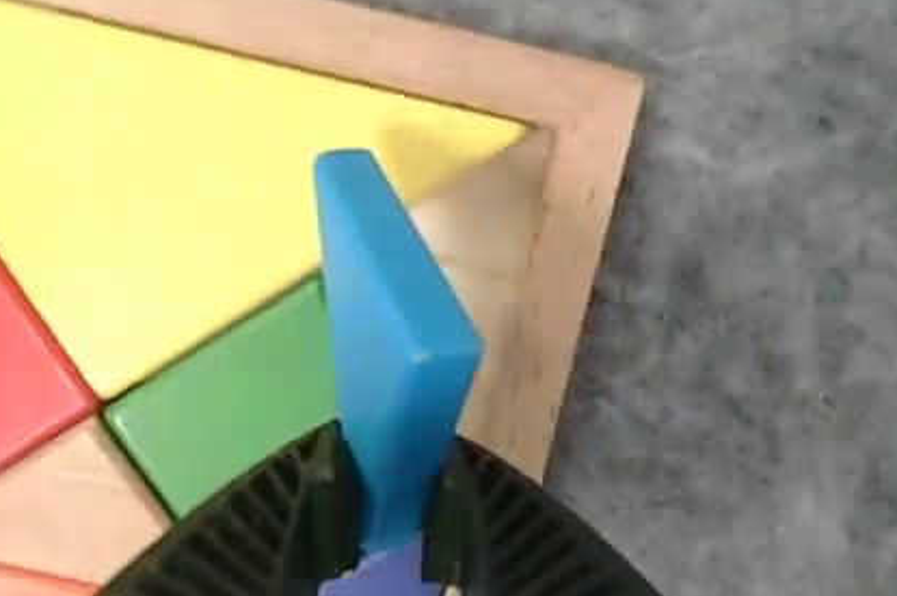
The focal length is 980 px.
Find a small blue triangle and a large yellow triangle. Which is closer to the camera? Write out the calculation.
Small blue triangle: pixel (407, 437), depth ≈ 10.7 cm
Large yellow triangle: pixel (128, 167), depth ≈ 13.5 cm
Comparison: 10.7 < 13.5
Closer: small blue triangle
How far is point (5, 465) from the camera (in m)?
0.139
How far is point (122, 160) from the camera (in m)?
0.134
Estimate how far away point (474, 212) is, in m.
0.137
